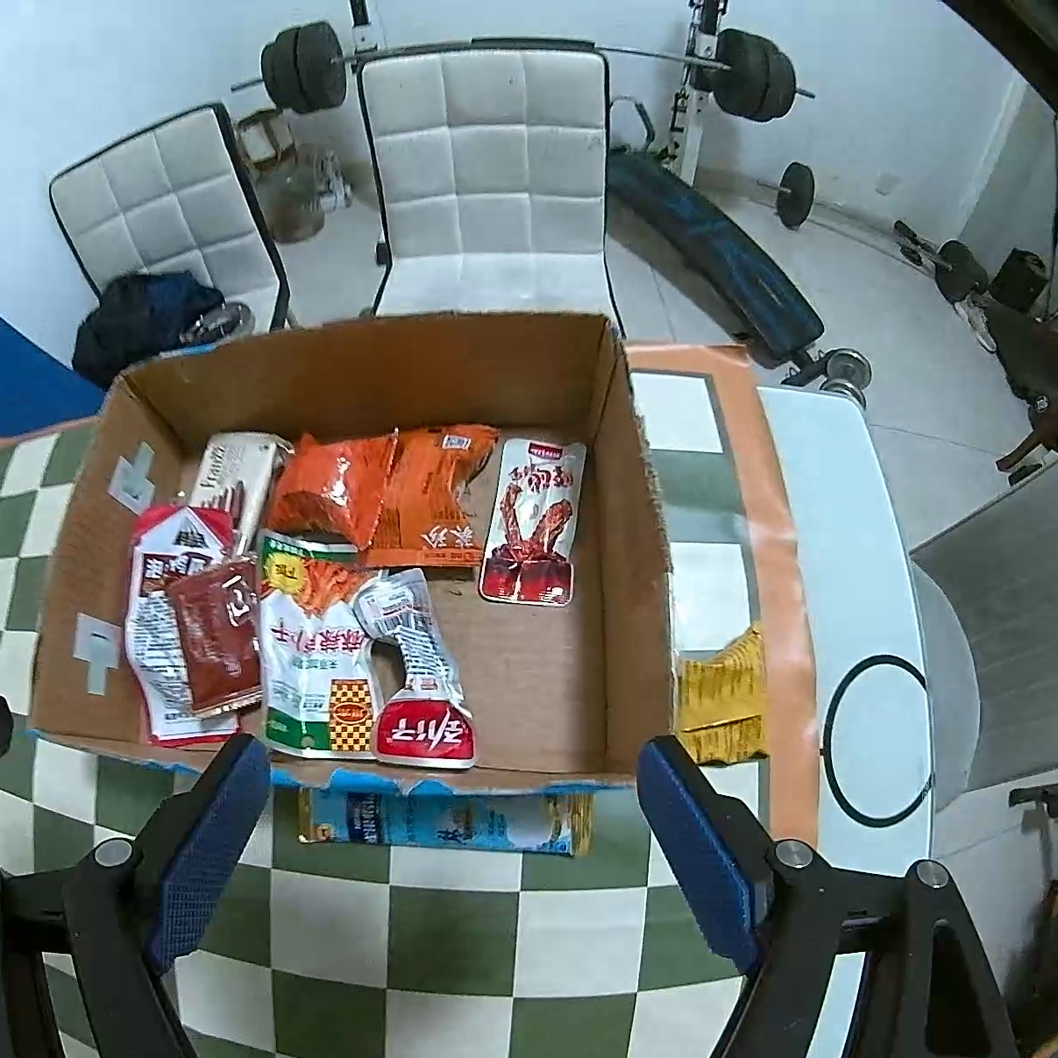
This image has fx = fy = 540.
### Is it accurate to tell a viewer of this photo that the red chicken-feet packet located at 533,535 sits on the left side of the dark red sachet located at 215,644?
No.

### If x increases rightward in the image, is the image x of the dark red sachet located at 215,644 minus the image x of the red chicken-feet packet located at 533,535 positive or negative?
Negative.

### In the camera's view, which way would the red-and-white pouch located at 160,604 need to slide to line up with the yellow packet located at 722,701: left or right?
Right.

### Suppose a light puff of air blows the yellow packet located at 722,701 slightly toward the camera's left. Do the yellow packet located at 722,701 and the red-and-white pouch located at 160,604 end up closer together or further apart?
Closer together.

